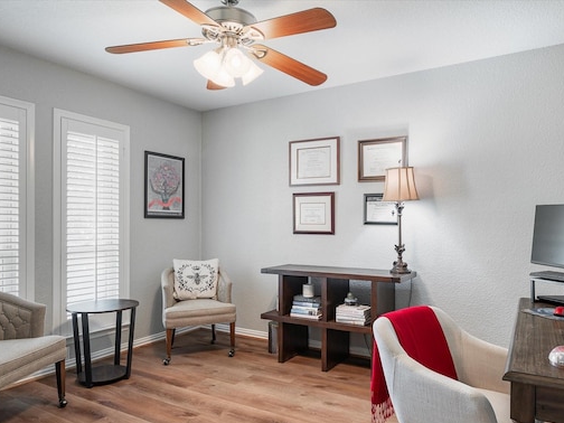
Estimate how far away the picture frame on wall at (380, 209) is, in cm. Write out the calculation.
Edge pixels: (363, 209), (395, 209)
Actual span ≈ 28.5 cm
Span in the image = 395 - 363 = 32 px
Focal length ≈ 440 px
Distance from the camera = focal length * actual span / span in the image = 440 * 28.5 / 32 = 391.9 cm
